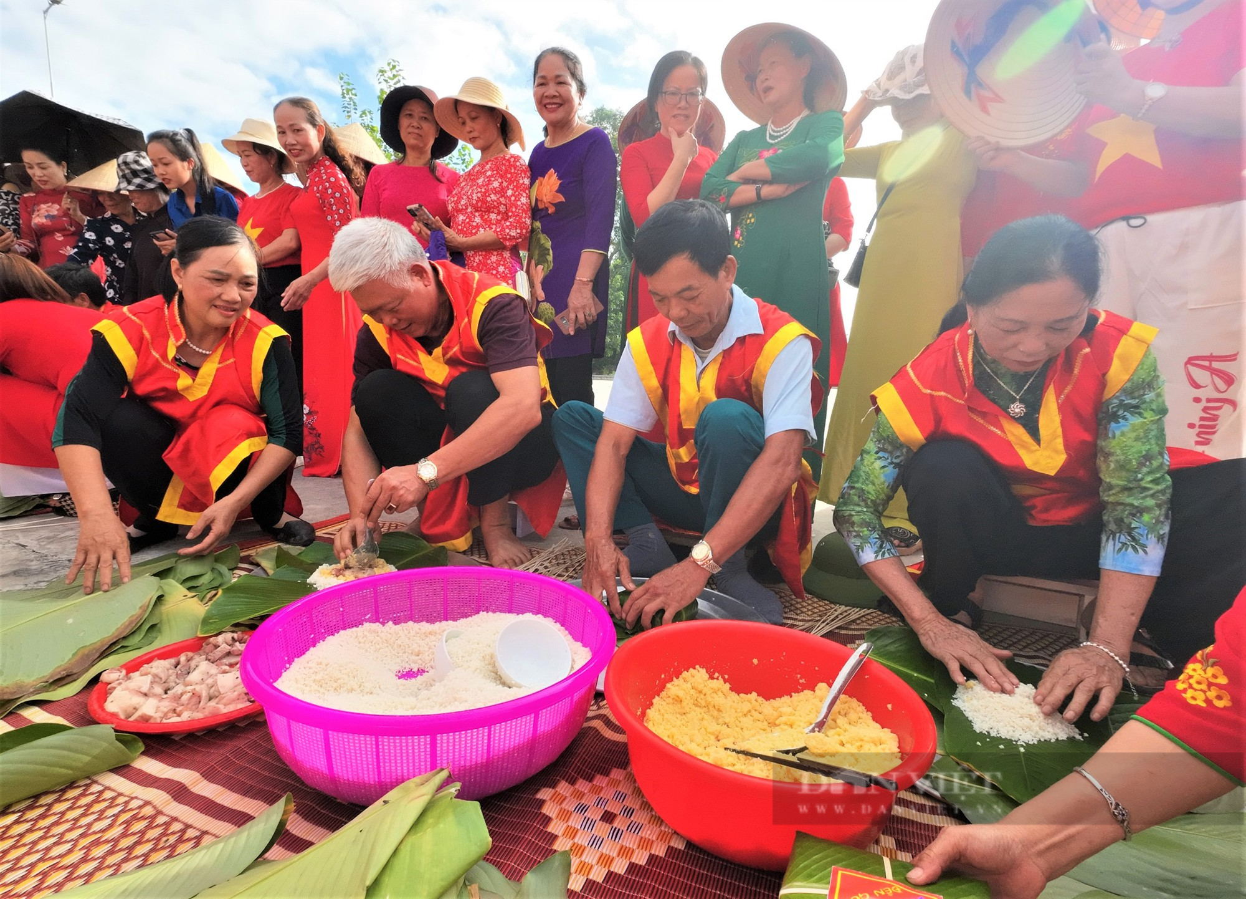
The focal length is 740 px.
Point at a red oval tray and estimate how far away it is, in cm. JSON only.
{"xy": [156, 727], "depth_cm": 121.9}
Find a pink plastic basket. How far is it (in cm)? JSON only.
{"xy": [423, 739], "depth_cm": 102.2}
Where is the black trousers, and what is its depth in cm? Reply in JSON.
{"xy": [425, 424], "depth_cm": 214.8}
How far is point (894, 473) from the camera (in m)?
1.515
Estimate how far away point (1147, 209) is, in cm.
136.7
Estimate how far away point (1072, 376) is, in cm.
134.1
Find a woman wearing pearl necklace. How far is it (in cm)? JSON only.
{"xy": [780, 172], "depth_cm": 199.1}
